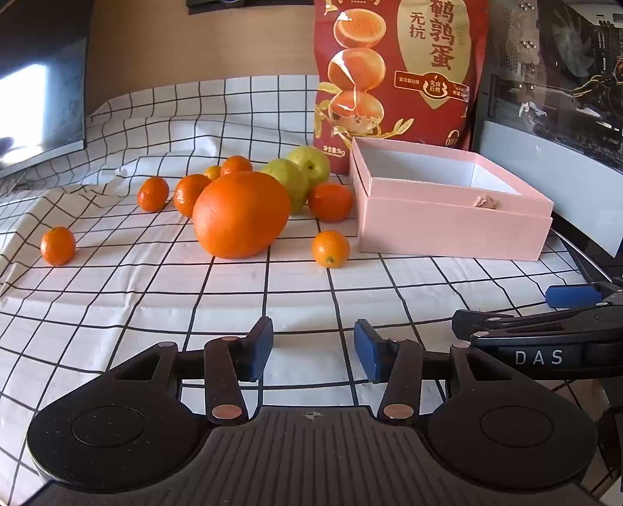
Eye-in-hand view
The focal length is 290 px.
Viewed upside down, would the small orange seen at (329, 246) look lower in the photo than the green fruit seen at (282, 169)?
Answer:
no
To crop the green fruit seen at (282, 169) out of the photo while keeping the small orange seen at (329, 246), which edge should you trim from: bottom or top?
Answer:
top
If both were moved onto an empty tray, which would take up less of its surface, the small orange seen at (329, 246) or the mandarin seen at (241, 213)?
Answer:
the small orange
